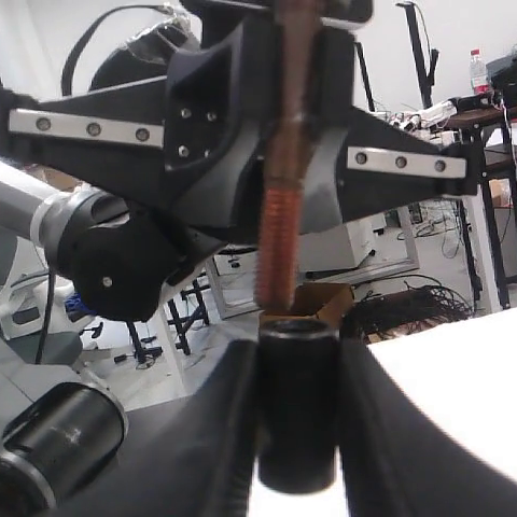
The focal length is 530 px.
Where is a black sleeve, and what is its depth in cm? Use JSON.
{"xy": [296, 404], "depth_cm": 10.4}
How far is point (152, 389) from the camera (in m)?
2.285
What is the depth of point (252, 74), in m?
0.114
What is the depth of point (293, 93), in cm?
11.4
